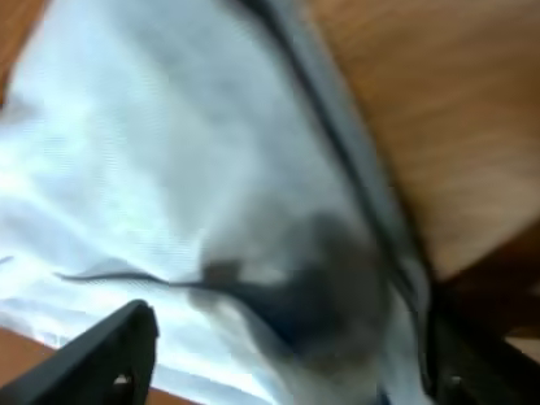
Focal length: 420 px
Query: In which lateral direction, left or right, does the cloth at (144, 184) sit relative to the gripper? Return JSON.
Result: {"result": "left"}
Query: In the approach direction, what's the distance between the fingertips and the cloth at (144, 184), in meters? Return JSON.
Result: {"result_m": 0.035}
